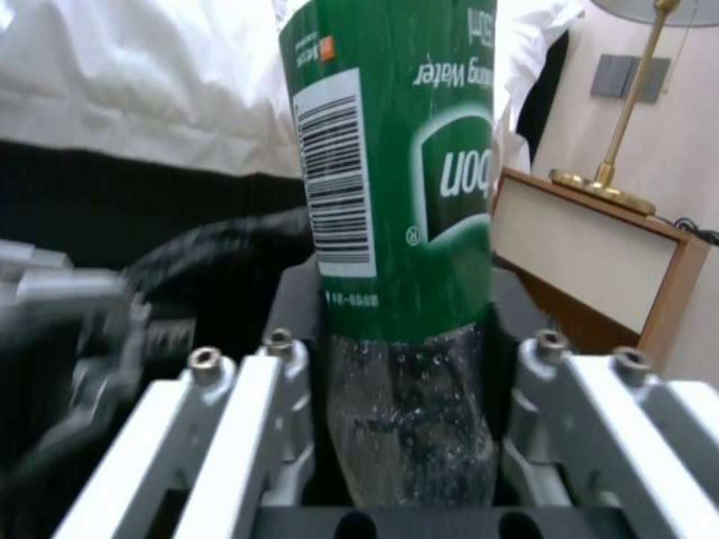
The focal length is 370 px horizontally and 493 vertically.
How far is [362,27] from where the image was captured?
3.02 inches

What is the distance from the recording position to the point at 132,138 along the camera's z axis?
443 mm

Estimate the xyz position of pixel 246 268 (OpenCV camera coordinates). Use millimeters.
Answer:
(-55, -1, 177)

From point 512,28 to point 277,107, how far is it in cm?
88.9

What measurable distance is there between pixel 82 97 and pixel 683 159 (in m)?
1.304

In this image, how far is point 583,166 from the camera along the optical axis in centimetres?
111.6

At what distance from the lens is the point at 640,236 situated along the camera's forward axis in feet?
2.279

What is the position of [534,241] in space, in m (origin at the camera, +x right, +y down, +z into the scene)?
(0.414, -0.054, 0.850)

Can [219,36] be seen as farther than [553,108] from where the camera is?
No

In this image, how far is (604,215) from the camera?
0.740 m

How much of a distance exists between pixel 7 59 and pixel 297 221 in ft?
1.238

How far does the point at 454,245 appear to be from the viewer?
0.288 feet

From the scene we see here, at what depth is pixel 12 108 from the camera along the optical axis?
0.367 metres

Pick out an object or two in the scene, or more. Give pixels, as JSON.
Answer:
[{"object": "clear bottle", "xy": [398, 225]}]

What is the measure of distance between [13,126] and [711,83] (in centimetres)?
140.1

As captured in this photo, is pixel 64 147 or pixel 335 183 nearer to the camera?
pixel 335 183

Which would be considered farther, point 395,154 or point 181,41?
point 181,41

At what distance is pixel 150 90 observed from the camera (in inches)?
16.90
